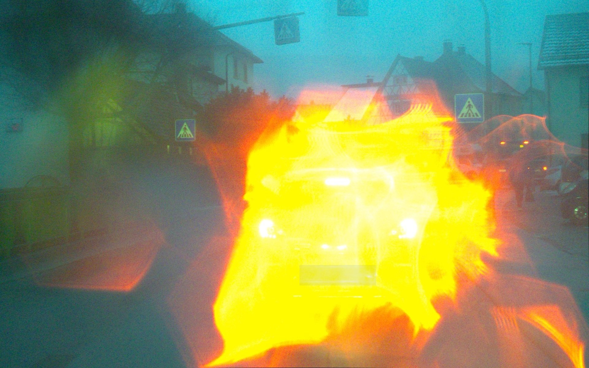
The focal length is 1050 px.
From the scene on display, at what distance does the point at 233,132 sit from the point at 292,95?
418 cm

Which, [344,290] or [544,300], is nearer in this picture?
[344,290]

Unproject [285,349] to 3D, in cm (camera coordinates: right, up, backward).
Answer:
(-6, -147, -919)

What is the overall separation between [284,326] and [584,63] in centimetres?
4405

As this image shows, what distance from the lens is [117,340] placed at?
887 cm

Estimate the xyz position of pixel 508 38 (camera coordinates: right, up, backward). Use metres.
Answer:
(5.49, 3.58, -26.70)

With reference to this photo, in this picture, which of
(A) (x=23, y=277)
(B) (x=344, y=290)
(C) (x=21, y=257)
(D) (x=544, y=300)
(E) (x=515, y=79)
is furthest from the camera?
(E) (x=515, y=79)

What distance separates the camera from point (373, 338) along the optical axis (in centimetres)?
922

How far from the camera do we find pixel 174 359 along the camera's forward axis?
8.17 m

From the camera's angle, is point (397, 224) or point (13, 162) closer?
point (397, 224)

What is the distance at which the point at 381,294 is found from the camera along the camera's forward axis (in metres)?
9.31

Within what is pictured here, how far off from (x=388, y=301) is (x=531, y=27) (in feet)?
61.3

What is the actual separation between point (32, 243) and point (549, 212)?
14.8 meters

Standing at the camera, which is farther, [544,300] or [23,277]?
[23,277]

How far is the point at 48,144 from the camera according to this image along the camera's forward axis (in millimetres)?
40606

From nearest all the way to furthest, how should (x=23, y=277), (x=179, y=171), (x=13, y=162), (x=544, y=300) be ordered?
(x=544, y=300) → (x=23, y=277) → (x=179, y=171) → (x=13, y=162)

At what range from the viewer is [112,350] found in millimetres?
8597

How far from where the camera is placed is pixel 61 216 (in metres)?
18.0

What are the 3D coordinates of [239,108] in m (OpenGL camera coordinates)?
(-2.29, 3.03, -44.93)

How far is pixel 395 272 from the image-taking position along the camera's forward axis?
9.35 metres

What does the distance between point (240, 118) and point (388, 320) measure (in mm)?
35189

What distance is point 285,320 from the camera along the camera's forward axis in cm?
933

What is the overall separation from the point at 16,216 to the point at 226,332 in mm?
7041
